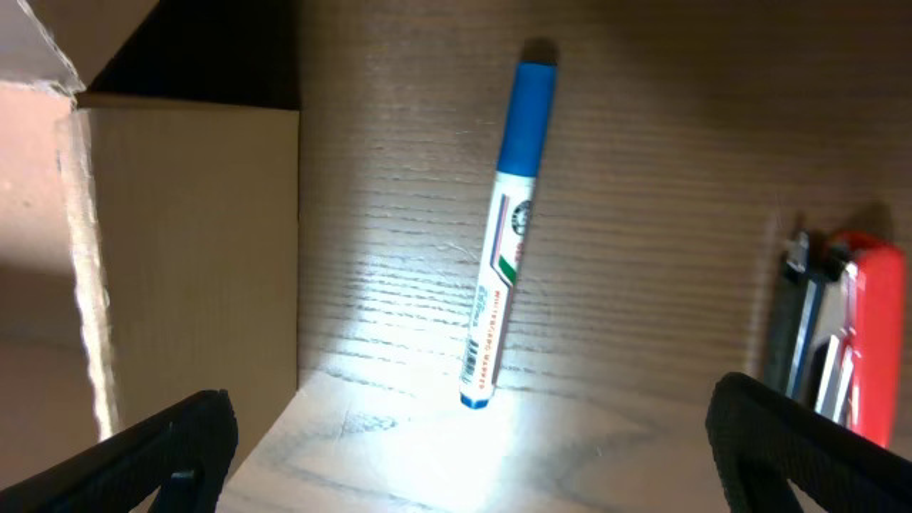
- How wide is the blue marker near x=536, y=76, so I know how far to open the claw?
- Around 1.4 centimetres
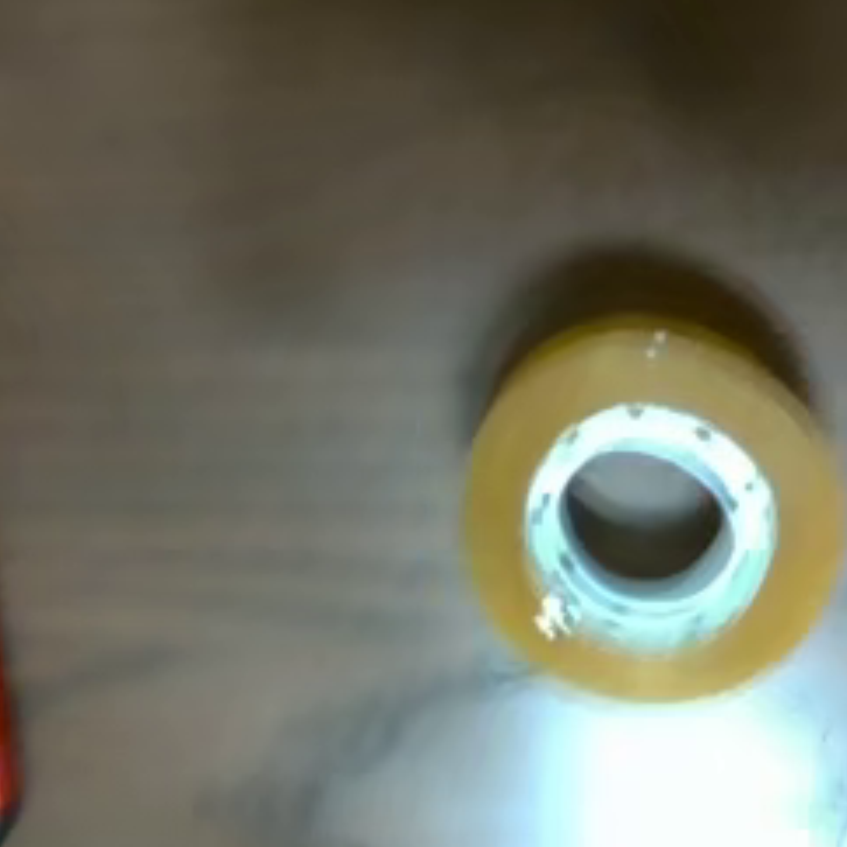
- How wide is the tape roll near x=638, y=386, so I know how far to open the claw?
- Around 5.4 centimetres
